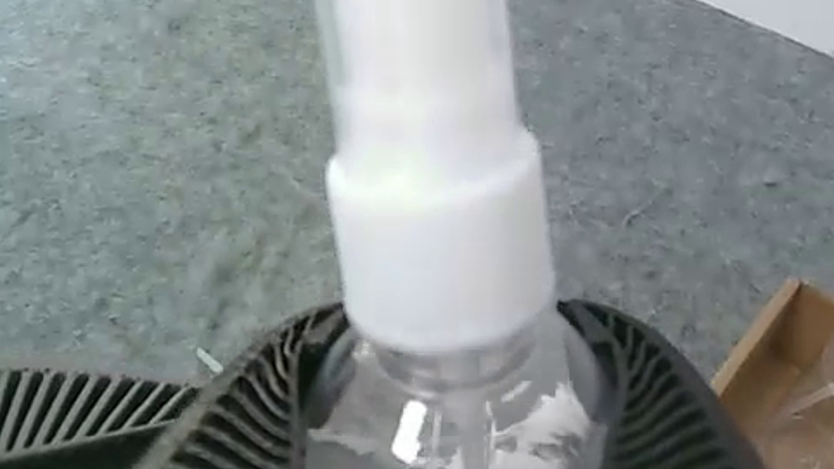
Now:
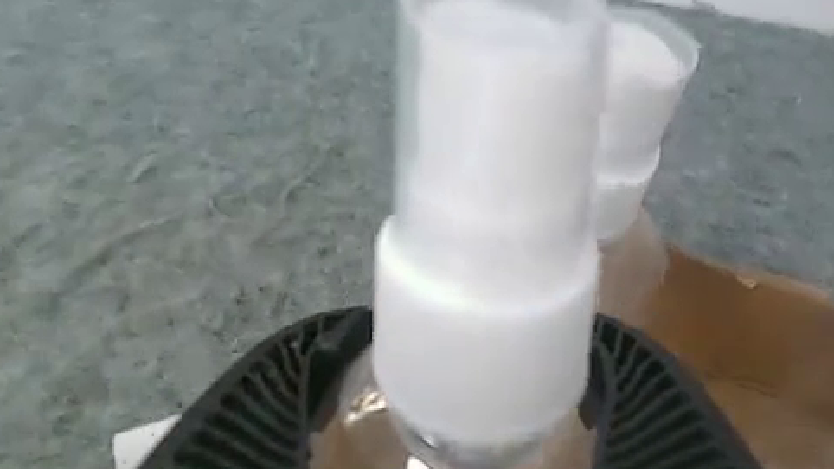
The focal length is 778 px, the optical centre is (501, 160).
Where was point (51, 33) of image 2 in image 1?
hidden
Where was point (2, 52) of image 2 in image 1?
hidden
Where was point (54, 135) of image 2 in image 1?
hidden
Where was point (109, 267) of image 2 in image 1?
hidden
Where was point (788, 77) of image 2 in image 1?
out of view
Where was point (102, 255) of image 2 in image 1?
hidden
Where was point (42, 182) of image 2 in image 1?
hidden
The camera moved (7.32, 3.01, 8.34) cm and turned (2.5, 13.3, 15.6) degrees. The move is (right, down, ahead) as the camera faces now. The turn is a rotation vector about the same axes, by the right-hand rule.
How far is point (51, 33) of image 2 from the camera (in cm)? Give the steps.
In image 1: hidden, so can't triangulate
Depth ≈ 41.9 cm
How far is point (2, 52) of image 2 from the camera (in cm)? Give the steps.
In image 1: hidden, so can't triangulate
Depth ≈ 40.2 cm
